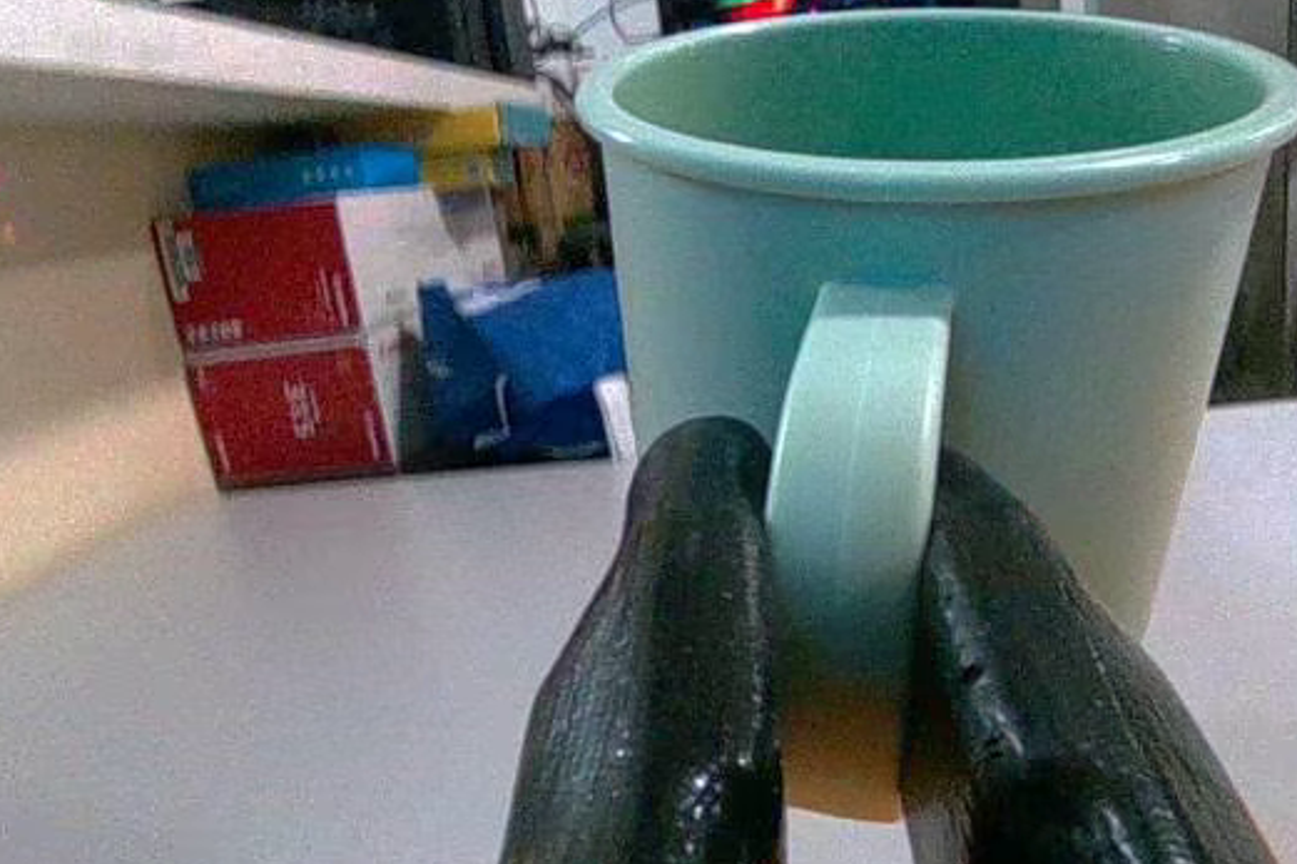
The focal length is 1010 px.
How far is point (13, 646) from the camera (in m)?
0.497
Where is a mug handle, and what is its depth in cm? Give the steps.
Position in the image: (850, 494)
Endpoints: (769, 537), (923, 555)
Span in the image = √((923 - 769)² + (555 - 537)²) = 155 px
Actual span ≈ 1.1 cm
Depth = focal length × actual span / span in the image = 1010 × 1.1 / 155 = 7.2 cm
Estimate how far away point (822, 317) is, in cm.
8.9
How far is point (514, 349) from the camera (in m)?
0.698
